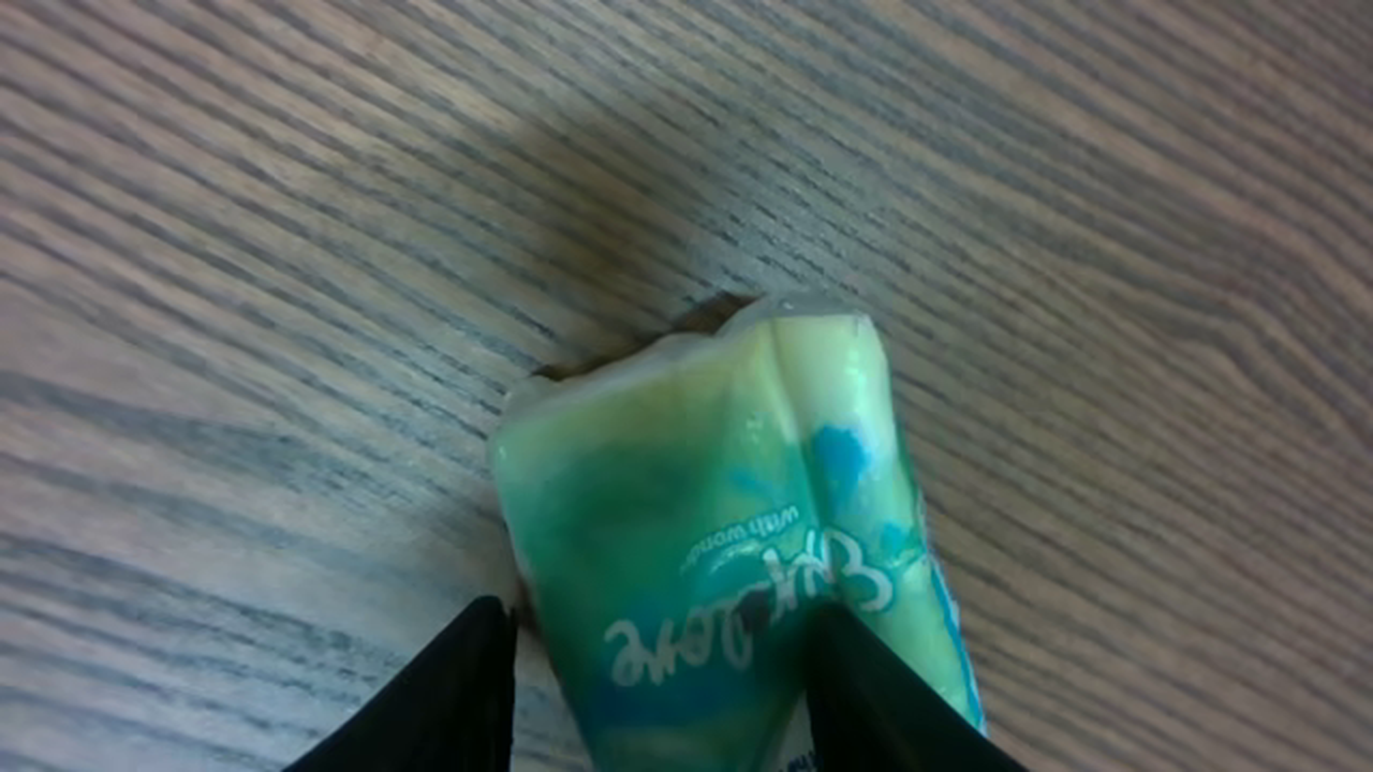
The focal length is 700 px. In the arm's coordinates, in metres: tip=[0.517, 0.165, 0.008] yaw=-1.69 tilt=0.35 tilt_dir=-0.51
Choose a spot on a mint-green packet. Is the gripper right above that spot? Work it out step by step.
Mint-green packet: pixel (709, 485)
Spot straight below the gripper: (679, 638)
Gap right in the picture ≈ 0.001 m
Gap up in the picture ≈ 0.024 m
Picture right, in the arm's axes = (cos(yaw), sin(yaw)) = (cos(-1.69), sin(-1.69)) = (-0.119, -0.993)
Picture up, in the arm's axes = (-sin(yaw), cos(yaw)) = (0.993, -0.119)
Move = gap right * picture right + gap up * picture up = 0.001 * (-0.119, -0.993) + 0.024 * (0.993, -0.119) = (0.024, -0.004) m
New position = tip + move = (0.517, 0.165) + (0.024, -0.004) = (0.541, 0.161) m
Length of the move = sqrt(0.024^2 + (-0.004)^2) = 0.024 m
Lined up (within 0.02 m)? 0.024 >= 0.02, so no
